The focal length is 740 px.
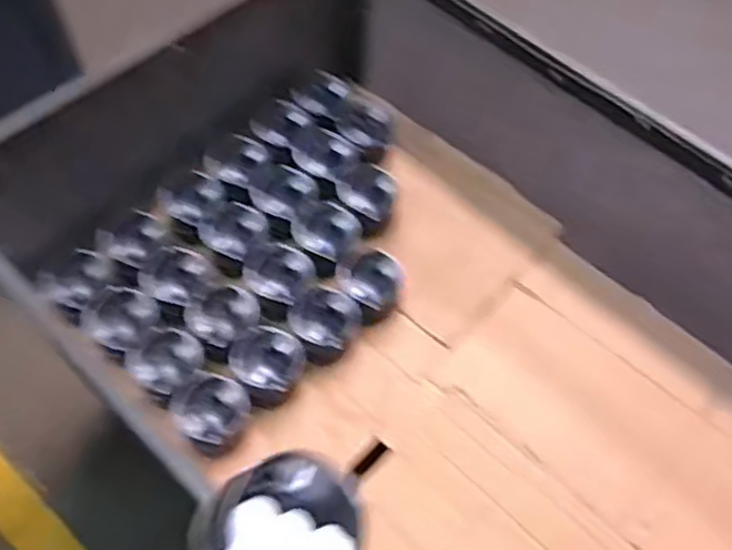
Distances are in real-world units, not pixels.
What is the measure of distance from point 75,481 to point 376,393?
787 mm

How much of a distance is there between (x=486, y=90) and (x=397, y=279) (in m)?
0.626

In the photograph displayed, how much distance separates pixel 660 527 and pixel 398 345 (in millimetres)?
414

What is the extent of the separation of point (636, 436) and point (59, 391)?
3.623ft

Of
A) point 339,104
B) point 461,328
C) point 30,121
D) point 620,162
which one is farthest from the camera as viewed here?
point 620,162

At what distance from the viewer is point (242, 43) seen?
1.154 m

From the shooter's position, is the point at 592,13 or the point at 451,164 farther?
the point at 592,13

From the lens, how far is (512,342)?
106.2cm

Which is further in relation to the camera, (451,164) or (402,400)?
(451,164)

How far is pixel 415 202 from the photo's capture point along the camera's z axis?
1.198 metres

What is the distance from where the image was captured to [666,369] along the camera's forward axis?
107.8 cm

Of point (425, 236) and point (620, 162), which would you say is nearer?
point (425, 236)

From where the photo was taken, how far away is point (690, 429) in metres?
1.034

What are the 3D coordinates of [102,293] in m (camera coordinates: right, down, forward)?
(-0.385, 0.027, 1.078)

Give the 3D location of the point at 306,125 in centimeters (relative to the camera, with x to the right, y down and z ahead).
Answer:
(-9.7, -24.5, 121.2)

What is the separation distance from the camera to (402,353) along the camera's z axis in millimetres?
1054

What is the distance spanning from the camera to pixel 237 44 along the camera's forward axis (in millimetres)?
1153

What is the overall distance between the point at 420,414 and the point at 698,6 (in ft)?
3.525

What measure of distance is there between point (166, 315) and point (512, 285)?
1.716ft

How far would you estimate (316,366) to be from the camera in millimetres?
1038

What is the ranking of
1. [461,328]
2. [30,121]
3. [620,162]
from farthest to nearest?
1. [620,162]
2. [461,328]
3. [30,121]

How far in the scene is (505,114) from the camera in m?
1.531

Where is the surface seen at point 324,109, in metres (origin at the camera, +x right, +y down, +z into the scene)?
(-0.069, -0.276, 1.228)
